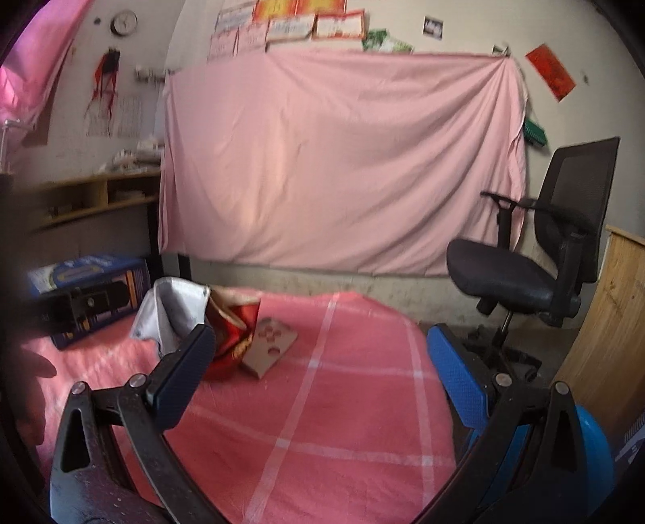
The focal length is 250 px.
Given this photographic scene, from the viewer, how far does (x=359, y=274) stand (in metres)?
1.17

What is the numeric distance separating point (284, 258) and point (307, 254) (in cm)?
11.7

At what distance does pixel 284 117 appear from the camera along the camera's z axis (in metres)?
1.01

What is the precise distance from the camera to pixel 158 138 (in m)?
1.16

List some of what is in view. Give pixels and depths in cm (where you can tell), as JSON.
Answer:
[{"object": "red packet", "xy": [236, 331], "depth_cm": 19.4}, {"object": "black office chair", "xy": [524, 266], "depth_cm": 55.4}, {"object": "blue bin", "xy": [593, 448]}, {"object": "wooden cabinet", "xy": [617, 323]}, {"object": "mask", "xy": [173, 310], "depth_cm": 19.7}]

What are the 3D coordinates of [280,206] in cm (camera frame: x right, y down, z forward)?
(-17.3, -23.8, 112.3)

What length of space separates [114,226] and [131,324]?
1.30 meters

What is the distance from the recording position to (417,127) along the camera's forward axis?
0.89 m

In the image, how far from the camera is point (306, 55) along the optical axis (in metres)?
0.90

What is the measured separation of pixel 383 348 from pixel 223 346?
0.16 metres

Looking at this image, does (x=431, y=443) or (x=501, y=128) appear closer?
(x=431, y=443)

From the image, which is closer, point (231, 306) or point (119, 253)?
point (231, 306)

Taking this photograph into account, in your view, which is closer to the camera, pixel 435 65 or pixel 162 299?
pixel 162 299

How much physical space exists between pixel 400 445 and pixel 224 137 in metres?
1.31

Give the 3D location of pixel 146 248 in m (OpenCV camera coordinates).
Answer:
(-1.148, -0.064, 1.371)

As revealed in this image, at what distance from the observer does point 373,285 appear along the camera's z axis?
1174mm

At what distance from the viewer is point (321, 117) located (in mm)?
977

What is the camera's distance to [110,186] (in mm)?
786
